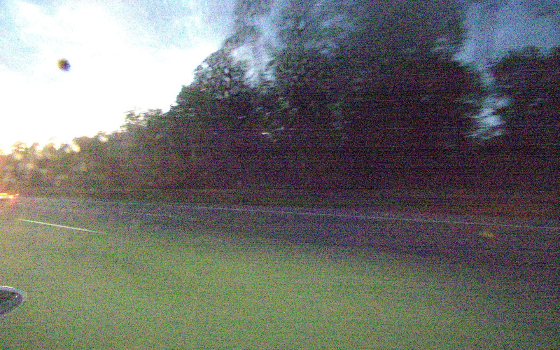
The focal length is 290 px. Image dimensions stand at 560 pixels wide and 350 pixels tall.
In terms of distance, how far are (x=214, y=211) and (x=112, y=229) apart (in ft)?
20.3

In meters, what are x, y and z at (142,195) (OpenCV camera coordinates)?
(-13.62, 1.47, 28.20)

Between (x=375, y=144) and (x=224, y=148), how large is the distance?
25390mm

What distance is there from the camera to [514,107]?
5345cm

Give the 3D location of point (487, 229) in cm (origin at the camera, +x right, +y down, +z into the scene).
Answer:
(658, 150, 908)

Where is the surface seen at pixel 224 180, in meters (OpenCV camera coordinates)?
(-9.90, -0.05, 50.32)

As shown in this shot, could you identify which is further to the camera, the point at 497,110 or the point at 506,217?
the point at 497,110

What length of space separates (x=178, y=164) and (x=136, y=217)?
1373 inches

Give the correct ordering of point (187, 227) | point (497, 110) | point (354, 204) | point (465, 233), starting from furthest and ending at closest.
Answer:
point (497, 110), point (354, 204), point (187, 227), point (465, 233)

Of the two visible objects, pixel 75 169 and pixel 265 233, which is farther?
pixel 75 169

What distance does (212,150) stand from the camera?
171ft

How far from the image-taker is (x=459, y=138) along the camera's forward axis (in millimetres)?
44127

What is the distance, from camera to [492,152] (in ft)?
184

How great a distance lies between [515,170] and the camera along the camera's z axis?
1024 inches

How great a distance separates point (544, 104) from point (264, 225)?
71.0 meters

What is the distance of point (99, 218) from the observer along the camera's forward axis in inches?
474

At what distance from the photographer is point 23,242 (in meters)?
7.41

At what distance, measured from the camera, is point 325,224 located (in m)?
10.2

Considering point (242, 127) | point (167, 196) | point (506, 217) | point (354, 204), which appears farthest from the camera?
point (242, 127)

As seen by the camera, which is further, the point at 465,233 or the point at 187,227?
the point at 187,227

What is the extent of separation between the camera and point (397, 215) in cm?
1296

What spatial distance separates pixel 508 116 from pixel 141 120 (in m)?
70.7

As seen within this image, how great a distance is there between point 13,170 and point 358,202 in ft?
95.2
